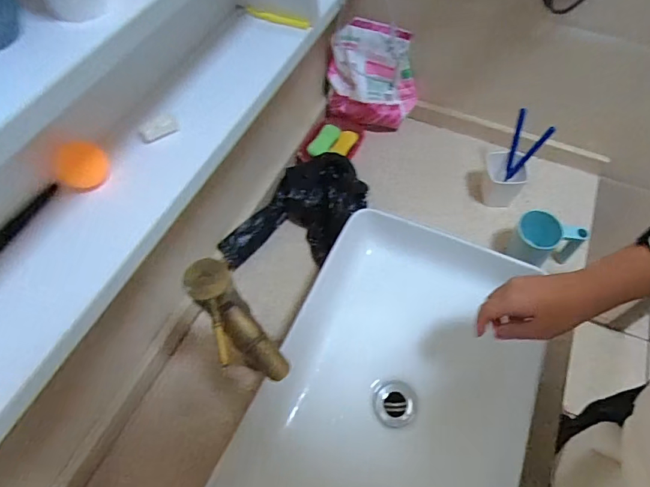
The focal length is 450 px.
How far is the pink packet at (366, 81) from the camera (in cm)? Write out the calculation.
Opposite edges: (369, 19), (370, 130)
Physical size ≈ 22.5 cm
Apparent size = sqrt((370 - 369)^2 + (130 - 19)^2) = 111 px
Depth = focal length * physical size / apparent size = 450 * 22.5 / 111 = 91.2 cm
